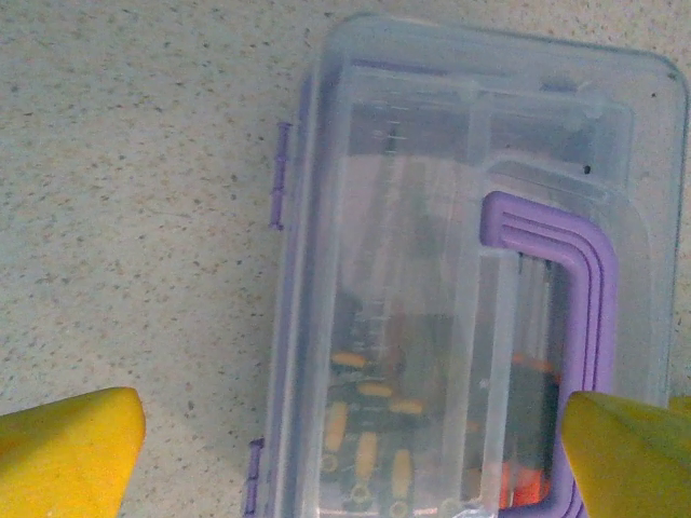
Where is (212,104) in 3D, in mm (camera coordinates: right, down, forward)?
(-82, -95, 256)

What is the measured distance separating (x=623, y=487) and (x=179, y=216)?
0.799 feet

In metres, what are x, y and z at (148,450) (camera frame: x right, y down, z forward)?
(-0.119, 0.116, 0.251)

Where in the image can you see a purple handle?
(588, 281)

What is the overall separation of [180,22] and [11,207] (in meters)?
0.150

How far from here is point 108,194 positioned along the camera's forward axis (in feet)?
0.821

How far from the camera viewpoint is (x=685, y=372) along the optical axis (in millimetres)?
284

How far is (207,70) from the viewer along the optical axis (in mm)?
256

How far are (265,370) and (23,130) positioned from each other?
0.203 meters

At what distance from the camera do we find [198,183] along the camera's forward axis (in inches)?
10.05

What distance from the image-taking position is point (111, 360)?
0.250 metres

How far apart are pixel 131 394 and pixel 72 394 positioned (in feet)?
0.663

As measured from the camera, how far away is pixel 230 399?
10.09 inches

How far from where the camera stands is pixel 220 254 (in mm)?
256

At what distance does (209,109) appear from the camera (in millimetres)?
256
